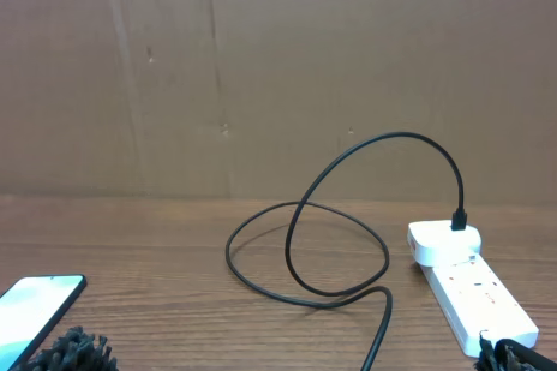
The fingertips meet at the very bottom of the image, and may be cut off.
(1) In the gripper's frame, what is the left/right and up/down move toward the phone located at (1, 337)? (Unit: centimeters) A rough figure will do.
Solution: Left 27 cm; down 17 cm
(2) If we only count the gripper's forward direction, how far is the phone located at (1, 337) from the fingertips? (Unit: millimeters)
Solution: Approximately 196 mm
